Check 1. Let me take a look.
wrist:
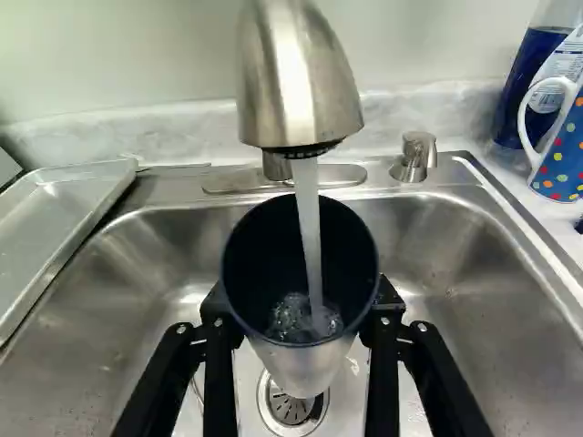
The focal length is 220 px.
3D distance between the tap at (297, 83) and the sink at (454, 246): 33.6 centimetres.
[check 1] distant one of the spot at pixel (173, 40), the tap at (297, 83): The spot at pixel (173, 40).
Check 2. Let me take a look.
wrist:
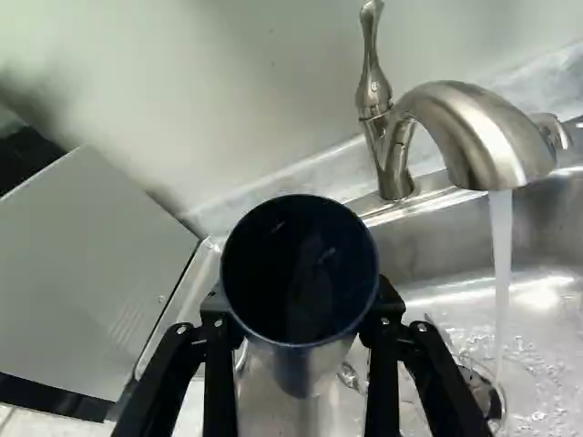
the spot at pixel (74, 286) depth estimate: 32.4 centimetres.
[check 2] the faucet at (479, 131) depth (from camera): 12.7 centimetres.
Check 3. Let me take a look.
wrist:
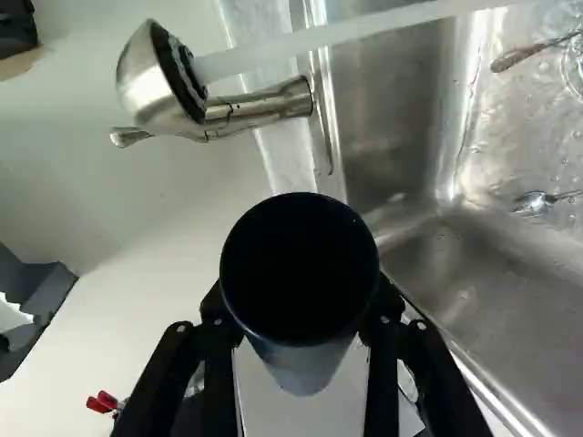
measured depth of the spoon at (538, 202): 29.2 centimetres.
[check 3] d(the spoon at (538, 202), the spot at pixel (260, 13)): 48.6 centimetres.
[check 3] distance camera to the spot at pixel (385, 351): 10.7 centimetres.
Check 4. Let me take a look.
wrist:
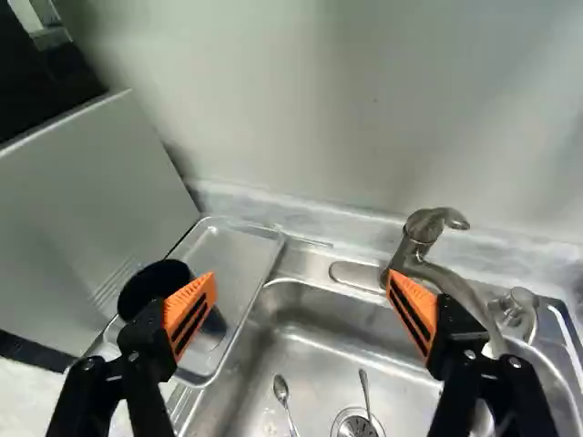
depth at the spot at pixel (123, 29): 35.0 centimetres.
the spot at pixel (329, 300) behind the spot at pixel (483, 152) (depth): 14.8 centimetres.
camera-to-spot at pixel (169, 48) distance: 35.1 centimetres.
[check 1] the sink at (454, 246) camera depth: 31.4 centimetres.
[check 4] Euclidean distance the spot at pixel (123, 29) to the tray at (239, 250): 44.9 centimetres.
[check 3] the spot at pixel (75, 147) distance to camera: 33.9 centimetres.
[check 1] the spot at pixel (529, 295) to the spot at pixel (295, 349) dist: 27.0 centimetres.
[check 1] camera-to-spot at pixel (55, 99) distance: 35.6 centimetres.
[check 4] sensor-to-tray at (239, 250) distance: 52.2 centimetres.
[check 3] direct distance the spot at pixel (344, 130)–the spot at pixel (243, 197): 25.9 centimetres.
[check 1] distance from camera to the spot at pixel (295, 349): 8.9 centimetres.
